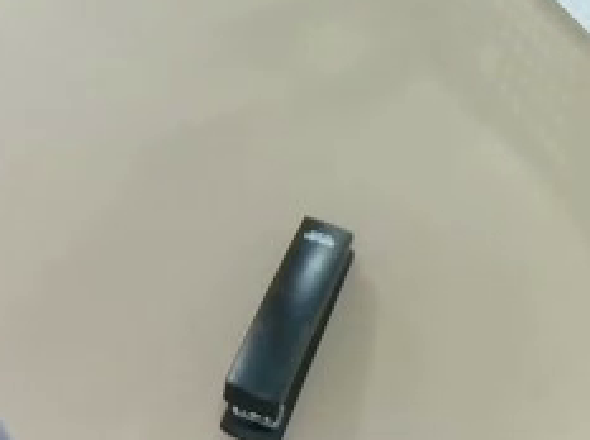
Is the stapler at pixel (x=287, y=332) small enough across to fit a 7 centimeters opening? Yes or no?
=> yes
